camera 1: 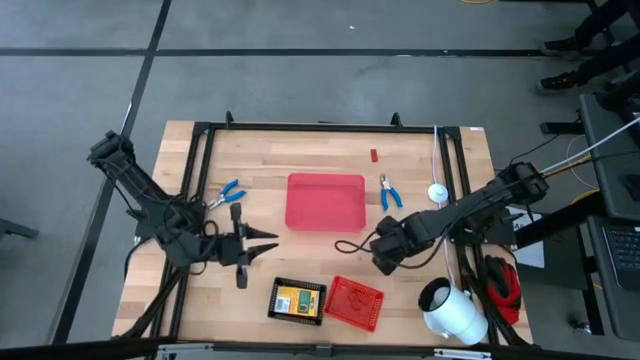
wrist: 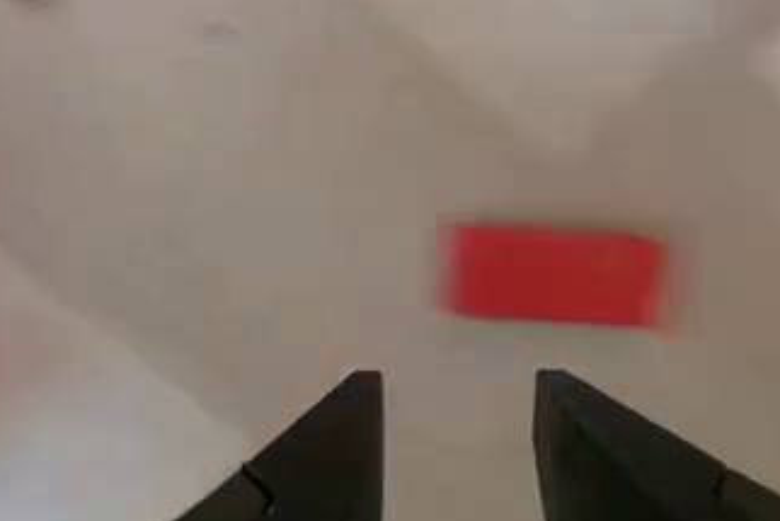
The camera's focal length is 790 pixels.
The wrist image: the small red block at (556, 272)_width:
1 inch.
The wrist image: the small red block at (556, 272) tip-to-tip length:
2 inches.
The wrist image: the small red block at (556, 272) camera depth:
7 inches.
